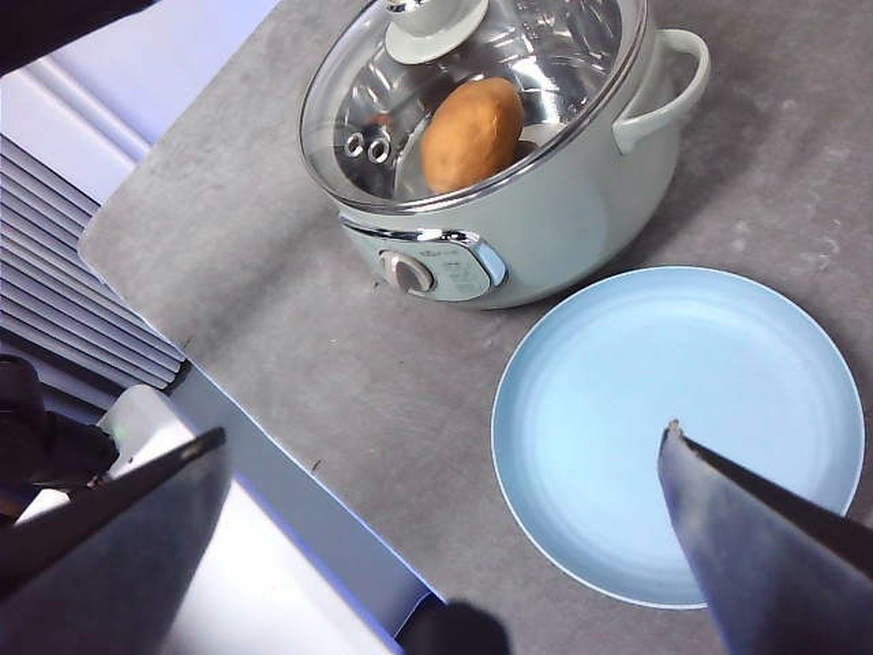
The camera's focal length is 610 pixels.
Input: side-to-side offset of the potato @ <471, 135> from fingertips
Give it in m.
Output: 0.017 m right
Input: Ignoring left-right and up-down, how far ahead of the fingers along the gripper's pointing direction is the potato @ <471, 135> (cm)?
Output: Approximately 31.6 cm
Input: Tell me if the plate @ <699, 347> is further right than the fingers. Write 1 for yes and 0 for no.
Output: 1
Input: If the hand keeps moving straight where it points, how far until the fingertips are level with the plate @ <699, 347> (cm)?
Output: Approximately 23.6 cm
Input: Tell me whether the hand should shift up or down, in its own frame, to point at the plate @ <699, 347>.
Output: Down
